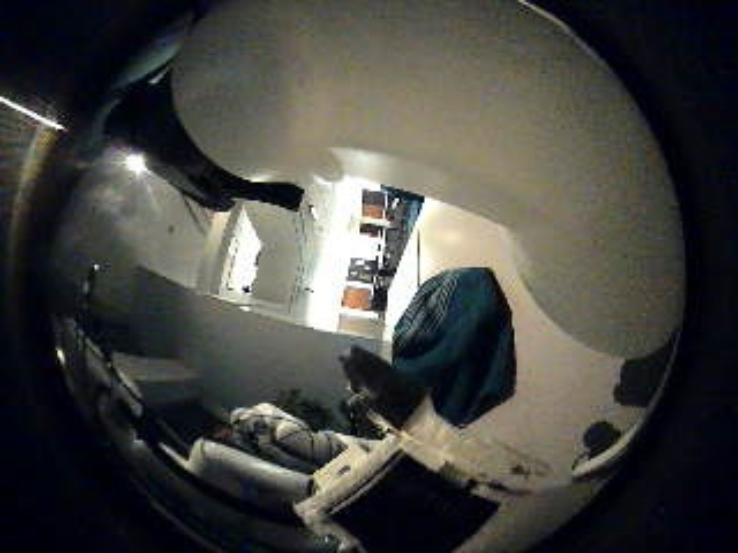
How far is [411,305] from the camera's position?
1.091 feet

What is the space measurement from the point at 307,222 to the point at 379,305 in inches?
93.83

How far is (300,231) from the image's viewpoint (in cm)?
345.8

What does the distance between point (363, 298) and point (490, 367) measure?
4976 mm

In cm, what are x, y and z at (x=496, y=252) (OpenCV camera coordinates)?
(19.8, -3.4, 23.2)

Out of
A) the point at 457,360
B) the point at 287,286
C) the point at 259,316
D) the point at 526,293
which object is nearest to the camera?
the point at 526,293

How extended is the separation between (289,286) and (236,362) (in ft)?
5.836

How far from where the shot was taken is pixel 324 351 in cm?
198.2

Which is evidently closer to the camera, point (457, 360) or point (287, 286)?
point (457, 360)

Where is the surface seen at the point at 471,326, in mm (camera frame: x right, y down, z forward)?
(135, 69, 204)

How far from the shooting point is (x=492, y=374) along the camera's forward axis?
16.1cm

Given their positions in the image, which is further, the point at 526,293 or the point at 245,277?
the point at 245,277

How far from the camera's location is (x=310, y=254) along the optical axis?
12.451ft

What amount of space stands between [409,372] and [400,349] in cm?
5.5

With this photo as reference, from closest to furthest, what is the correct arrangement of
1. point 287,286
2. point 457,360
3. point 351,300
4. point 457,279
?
1. point 457,360
2. point 457,279
3. point 287,286
4. point 351,300

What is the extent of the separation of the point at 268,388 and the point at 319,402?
26.93 inches

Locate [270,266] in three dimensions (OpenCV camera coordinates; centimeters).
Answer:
(-206.7, -16.5, 333.7)

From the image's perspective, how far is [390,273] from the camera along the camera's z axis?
227.2 centimetres

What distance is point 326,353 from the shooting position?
1.977m

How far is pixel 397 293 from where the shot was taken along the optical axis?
3.705ft

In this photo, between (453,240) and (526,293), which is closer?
(526,293)

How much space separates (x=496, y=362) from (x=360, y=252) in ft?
17.789

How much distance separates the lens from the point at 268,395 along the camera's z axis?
174.3 cm
